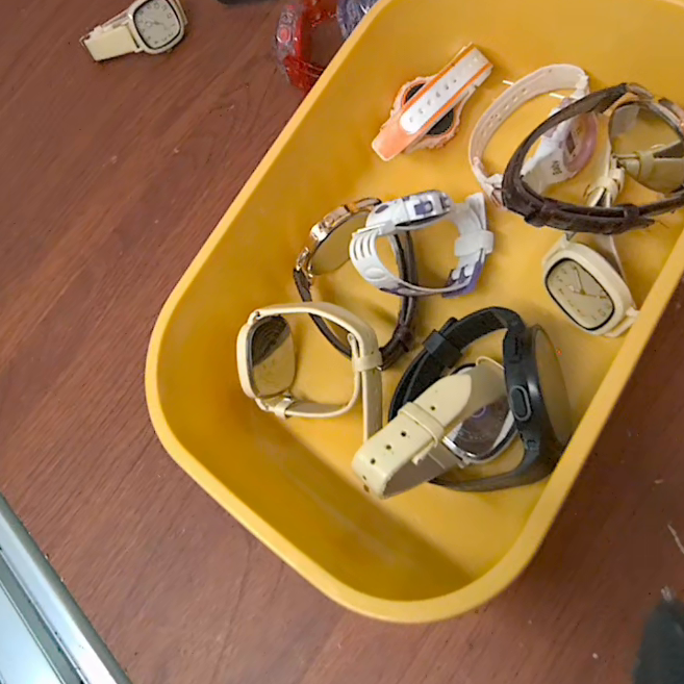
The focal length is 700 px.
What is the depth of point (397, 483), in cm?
24.2
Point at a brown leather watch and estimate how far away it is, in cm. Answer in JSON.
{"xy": [658, 168], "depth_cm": 28.3}
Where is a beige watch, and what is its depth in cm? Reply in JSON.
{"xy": [152, 24], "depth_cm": 46.0}
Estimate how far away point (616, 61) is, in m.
0.304
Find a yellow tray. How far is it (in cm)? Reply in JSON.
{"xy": [408, 558], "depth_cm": 27.0}
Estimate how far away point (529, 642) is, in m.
0.251
